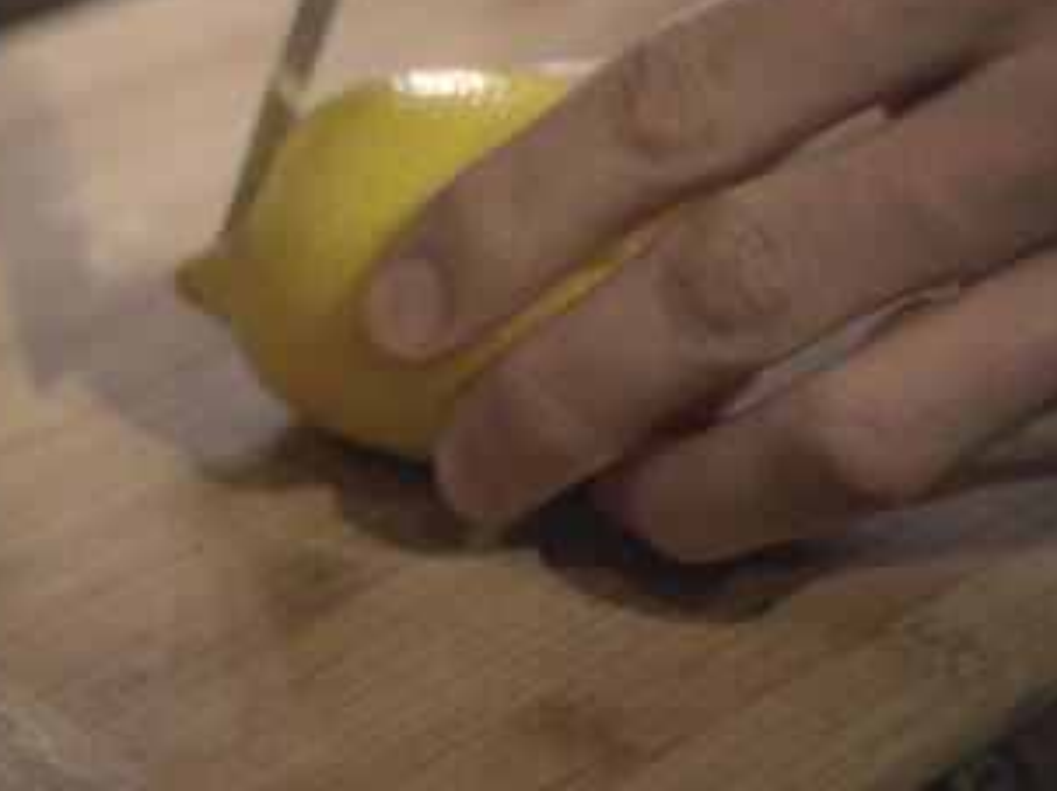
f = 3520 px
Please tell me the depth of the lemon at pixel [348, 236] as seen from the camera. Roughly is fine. I'd estimate 0.54 metres.
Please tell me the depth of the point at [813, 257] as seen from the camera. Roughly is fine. I'd estimate 0.50 metres.
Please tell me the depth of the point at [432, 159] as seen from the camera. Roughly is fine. I'd estimate 0.54 metres.
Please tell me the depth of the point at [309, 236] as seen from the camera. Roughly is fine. I'd estimate 0.54 metres.
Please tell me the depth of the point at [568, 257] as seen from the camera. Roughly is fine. I'd estimate 0.52 metres.
